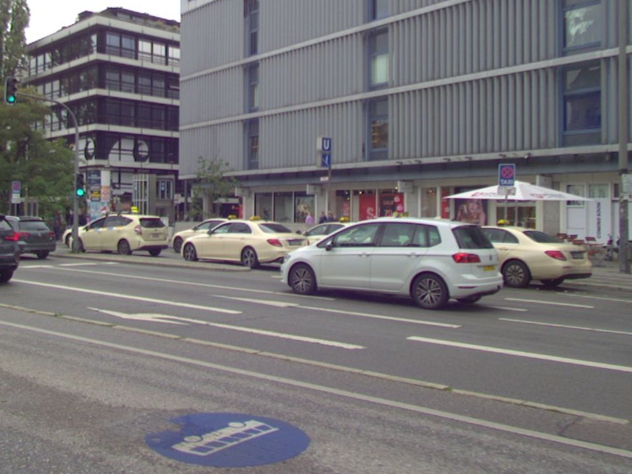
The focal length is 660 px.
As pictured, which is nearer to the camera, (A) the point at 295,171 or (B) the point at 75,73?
(A) the point at 295,171

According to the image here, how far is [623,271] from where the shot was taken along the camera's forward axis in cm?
2292

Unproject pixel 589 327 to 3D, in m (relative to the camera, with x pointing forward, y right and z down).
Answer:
(10.77, 4.02, 1.29)

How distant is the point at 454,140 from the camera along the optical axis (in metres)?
36.2

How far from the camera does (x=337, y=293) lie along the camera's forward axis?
505 inches

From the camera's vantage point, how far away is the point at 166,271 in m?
19.5

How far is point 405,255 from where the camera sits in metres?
12.1

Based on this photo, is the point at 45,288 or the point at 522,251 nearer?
the point at 522,251

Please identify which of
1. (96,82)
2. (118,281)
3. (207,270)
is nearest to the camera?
(118,281)

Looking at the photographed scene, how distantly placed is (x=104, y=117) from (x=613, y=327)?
6277 centimetres

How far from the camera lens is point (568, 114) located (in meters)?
31.8

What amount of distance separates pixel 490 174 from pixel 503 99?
12.1 feet

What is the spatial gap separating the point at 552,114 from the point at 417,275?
885 inches

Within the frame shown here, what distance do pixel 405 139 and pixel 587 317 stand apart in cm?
2676

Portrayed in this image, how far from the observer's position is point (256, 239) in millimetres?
19535

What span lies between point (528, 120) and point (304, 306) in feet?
77.6

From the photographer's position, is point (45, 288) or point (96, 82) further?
point (96, 82)

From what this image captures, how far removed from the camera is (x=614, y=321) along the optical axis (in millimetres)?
11530

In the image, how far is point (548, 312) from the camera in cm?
1265

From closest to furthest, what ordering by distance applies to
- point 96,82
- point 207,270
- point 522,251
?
point 522,251 < point 207,270 < point 96,82

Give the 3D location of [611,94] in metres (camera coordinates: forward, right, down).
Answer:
(30.59, 12.55, -6.07)

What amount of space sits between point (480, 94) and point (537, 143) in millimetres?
4115

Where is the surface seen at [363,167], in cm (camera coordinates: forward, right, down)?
(3927, 266, -394)
